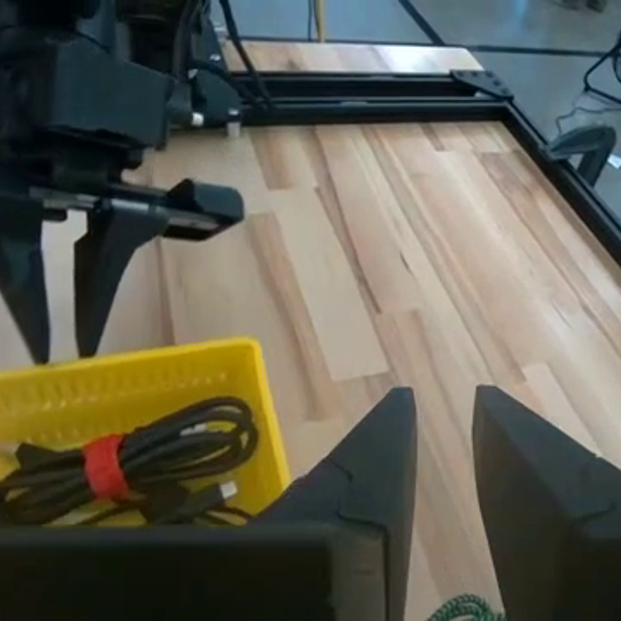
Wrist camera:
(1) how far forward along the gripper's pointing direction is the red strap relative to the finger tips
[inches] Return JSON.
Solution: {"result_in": 4.4}
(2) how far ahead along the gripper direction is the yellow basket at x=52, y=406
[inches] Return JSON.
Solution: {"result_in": 5.7}
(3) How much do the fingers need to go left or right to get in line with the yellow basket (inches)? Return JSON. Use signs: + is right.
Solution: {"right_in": -7.1}
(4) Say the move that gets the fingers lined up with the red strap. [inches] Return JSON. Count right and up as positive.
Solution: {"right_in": -5.5, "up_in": -4.0}
